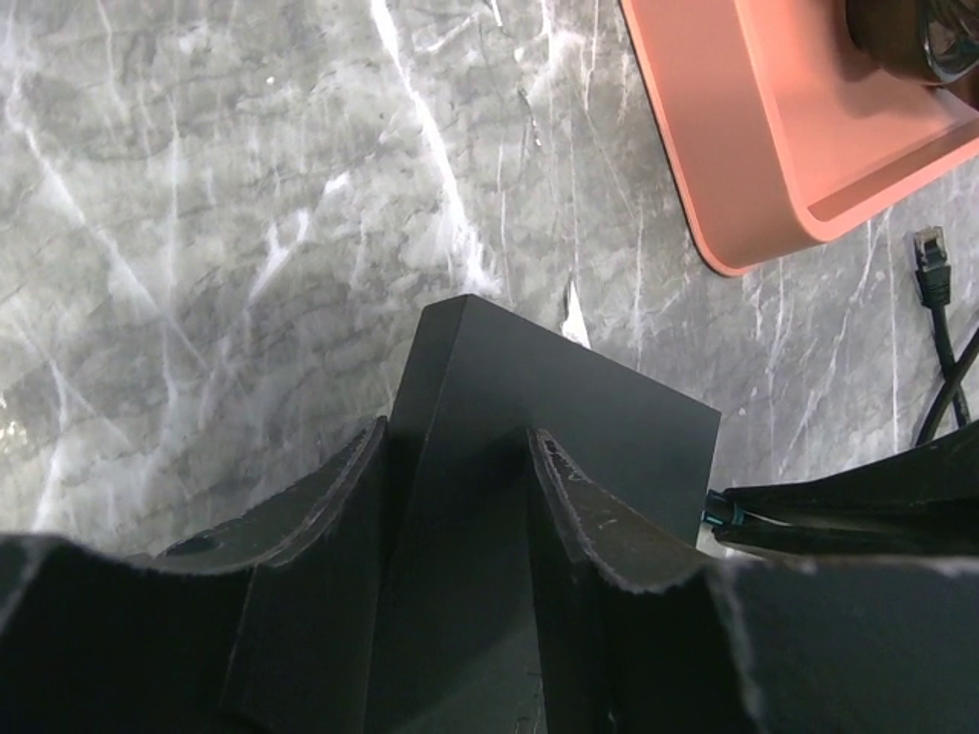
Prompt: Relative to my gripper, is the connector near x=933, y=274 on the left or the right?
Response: Right.

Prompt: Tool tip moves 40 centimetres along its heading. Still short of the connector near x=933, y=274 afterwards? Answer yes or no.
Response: No.

